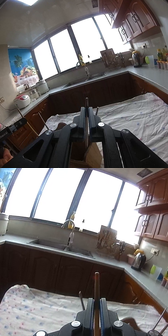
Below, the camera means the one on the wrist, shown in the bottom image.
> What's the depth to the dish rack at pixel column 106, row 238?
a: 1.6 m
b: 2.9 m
a
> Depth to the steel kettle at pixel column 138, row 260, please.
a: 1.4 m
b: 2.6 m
a
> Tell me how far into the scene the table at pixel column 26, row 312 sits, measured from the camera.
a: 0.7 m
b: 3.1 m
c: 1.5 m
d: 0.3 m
d
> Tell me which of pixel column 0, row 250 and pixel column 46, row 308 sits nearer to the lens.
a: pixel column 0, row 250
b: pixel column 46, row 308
b
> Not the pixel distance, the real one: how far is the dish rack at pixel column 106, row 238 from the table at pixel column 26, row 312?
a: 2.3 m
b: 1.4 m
b
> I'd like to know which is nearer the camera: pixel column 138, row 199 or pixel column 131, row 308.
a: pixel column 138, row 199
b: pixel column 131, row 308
b
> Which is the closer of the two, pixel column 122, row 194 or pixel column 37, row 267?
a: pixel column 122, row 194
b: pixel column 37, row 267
b
